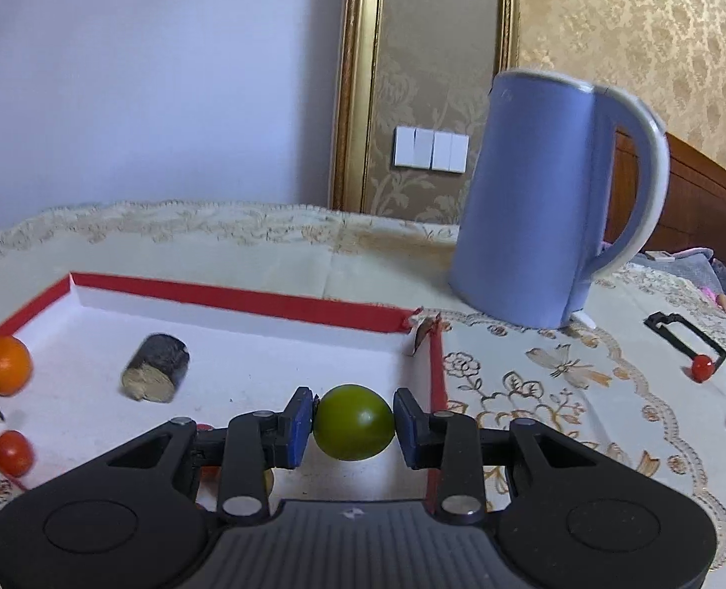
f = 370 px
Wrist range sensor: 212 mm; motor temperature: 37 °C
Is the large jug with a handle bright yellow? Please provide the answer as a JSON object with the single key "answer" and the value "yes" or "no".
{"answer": "no"}
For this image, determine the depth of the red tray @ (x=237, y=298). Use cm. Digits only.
25.6
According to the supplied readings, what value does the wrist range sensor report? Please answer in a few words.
It reports 212 mm.
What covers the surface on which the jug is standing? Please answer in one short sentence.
The surface is covered with a pale cloth that has a floral pattern.
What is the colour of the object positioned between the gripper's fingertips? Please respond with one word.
Green
